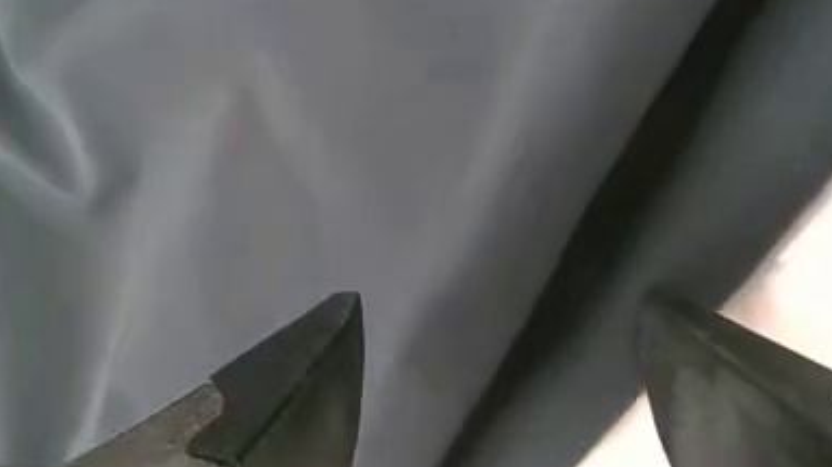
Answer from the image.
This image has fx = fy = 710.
Robot, how far are your fingertips from the dark fabric located at 313,24?
A: 151 mm
B: 45 mm
C: 83 mm
C
